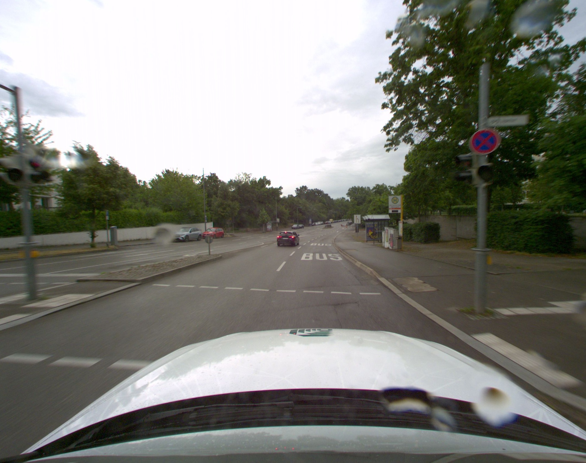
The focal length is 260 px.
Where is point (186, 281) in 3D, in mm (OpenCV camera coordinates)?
(-3044, 1416, 7751)

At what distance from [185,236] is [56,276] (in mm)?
21981

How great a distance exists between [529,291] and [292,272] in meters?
6.32

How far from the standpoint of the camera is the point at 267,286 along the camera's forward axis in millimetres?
7026

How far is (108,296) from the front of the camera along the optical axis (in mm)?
5909

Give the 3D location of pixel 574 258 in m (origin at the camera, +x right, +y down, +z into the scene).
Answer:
(10.03, 0.97, 8.78)

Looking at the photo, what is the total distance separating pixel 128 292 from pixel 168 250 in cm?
1388

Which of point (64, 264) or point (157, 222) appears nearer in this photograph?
point (64, 264)

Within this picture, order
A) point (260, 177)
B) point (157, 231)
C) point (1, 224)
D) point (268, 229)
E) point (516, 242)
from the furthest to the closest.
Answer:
point (260, 177)
point (268, 229)
point (157, 231)
point (1, 224)
point (516, 242)

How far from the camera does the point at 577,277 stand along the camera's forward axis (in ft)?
20.1

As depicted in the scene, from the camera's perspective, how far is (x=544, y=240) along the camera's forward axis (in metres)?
10.1

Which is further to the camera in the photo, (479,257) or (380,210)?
(380,210)

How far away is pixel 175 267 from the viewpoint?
9.39m

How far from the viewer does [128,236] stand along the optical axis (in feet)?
102

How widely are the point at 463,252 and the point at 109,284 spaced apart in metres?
14.3

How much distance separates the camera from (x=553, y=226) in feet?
32.7

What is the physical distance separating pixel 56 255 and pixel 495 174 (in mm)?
25875

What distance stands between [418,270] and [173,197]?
40.4 m

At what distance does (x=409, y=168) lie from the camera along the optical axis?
70.2ft

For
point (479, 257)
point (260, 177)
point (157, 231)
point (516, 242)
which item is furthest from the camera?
point (260, 177)

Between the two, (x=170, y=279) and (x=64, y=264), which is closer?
(x=170, y=279)

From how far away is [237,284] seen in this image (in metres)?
7.18

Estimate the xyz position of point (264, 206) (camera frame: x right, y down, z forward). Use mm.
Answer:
(-8214, -7295, 78431)
